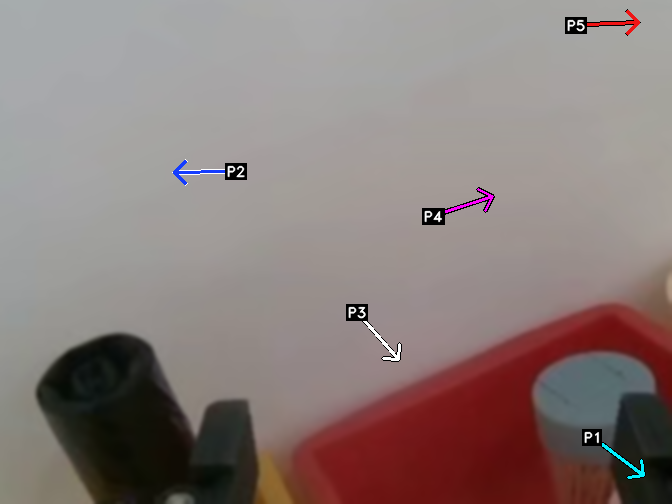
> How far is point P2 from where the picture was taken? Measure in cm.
34.4 cm.
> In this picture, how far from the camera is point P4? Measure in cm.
38.6 cm.
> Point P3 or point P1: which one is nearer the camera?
Point P1.
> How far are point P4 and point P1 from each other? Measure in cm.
24.5 cm.
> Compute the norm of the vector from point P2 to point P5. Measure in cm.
21.9 cm.
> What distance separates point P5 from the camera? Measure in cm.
38.8 cm.
